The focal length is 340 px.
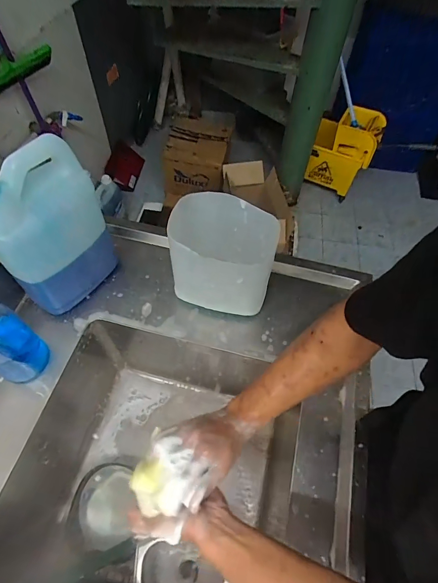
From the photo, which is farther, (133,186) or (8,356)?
(133,186)

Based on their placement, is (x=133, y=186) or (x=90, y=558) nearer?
(x=90, y=558)

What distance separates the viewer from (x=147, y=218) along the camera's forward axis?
2.049 meters

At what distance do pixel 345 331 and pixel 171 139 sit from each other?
5.784 feet

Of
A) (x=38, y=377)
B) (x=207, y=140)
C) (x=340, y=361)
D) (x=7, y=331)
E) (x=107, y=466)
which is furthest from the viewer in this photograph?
(x=207, y=140)

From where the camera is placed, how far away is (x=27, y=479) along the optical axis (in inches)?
29.68

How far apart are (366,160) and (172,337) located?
171.1 centimetres

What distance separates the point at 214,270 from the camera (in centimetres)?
59.2

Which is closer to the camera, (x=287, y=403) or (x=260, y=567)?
(x=260, y=567)

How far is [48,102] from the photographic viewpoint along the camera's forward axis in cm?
146.1

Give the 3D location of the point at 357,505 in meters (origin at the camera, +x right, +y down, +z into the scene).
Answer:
(0.225, 0.348, 0.562)

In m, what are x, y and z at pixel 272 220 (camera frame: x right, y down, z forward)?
(0.099, -0.133, 0.638)

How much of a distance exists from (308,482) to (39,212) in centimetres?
63.6

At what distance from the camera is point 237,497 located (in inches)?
32.75

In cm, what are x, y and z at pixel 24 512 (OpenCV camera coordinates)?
(-40.8, 46.1, 72.2)

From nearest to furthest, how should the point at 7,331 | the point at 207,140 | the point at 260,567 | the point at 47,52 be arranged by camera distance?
the point at 260,567 < the point at 7,331 < the point at 47,52 < the point at 207,140

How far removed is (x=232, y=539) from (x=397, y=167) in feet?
8.288

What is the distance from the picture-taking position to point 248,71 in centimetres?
166.9

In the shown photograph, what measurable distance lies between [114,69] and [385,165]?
1.744m

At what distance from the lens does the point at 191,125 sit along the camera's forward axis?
1985 mm

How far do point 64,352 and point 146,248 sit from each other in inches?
11.87

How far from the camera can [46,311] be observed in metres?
0.722

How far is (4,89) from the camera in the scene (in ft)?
4.285
